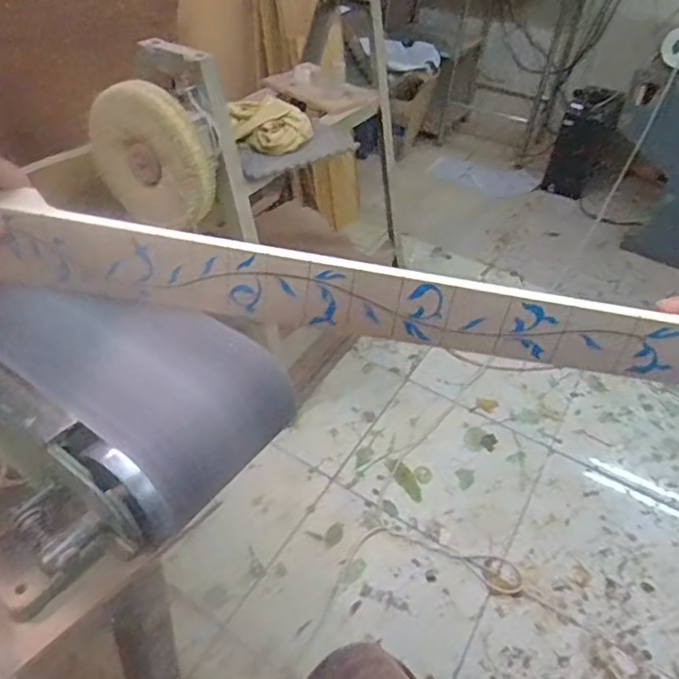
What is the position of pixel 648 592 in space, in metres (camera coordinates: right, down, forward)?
(0.620, 0.506, 1.334)

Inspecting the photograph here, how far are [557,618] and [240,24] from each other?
169.7 centimetres

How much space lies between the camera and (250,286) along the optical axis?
0.360 m

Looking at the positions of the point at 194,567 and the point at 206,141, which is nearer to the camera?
the point at 206,141

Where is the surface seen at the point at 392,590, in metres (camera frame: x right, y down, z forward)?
(0.101, 0.495, 1.281)

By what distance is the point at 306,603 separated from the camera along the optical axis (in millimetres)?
1236

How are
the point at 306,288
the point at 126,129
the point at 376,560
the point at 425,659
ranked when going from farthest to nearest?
the point at 376,560 → the point at 425,659 → the point at 126,129 → the point at 306,288

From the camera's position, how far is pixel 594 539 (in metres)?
1.409

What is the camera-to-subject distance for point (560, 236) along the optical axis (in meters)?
2.256

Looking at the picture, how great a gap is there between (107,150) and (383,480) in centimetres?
93.7

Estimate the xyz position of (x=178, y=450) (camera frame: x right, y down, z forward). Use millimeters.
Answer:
(-81, 54, 306)

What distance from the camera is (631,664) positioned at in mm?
1225

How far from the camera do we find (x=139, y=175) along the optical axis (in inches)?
41.29

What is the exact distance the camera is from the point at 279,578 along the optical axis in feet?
4.187

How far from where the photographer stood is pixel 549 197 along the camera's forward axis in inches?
98.05

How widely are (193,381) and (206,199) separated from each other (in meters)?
0.723

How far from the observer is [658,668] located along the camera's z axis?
1226 millimetres

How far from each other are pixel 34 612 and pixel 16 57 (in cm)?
99.4

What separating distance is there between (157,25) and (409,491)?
1.180 metres

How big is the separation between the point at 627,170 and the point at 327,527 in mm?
1664

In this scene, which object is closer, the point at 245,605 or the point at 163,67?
the point at 163,67

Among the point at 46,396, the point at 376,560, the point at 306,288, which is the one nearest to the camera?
the point at 46,396

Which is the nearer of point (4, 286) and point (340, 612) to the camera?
point (4, 286)
